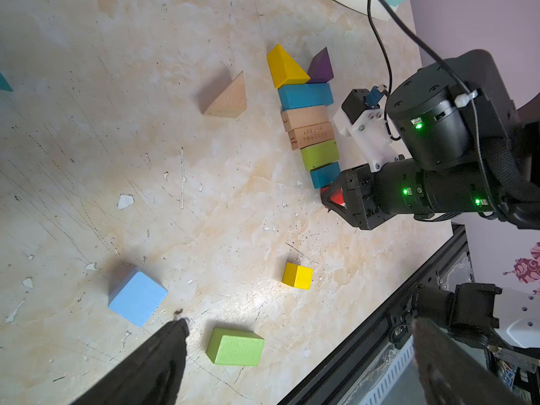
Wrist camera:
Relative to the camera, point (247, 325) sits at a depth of 11.1in.
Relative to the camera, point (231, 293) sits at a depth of 10.8in.
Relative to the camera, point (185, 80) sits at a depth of 10.3in.
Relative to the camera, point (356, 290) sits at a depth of 15.0in.
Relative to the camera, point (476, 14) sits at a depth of 19.8in.
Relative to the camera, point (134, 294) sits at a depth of 8.0in.
